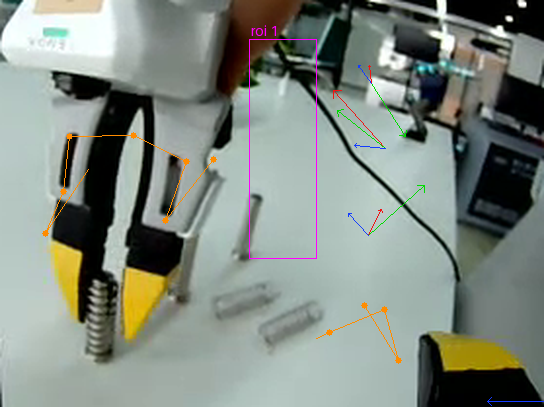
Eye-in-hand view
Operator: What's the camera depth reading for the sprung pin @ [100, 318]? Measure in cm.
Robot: 20 cm.
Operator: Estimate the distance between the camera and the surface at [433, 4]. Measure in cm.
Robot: 565 cm.
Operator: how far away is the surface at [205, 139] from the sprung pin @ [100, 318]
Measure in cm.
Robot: 11 cm.
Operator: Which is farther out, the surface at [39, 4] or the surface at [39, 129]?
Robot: The surface at [39, 129].
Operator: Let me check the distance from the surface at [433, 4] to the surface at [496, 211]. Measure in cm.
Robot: 440 cm.
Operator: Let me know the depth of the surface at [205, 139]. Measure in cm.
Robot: 16 cm.
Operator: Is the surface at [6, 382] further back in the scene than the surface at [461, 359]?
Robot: Yes.
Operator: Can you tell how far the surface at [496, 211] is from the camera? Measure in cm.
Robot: 270 cm.
